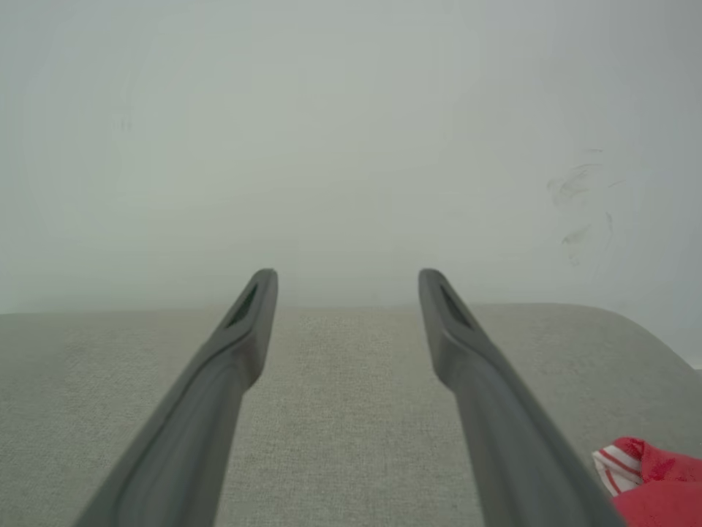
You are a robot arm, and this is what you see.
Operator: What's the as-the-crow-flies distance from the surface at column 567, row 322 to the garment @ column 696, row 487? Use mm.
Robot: 232
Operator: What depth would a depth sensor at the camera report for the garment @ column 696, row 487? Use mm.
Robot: 213
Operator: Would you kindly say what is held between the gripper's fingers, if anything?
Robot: Nothing; there is no object between the fingers.
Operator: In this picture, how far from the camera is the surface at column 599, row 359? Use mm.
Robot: 366
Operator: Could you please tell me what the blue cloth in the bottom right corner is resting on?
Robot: The cloth is red, not blue; it's on a grey fabric-like surface.
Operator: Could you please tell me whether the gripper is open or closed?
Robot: It is open.
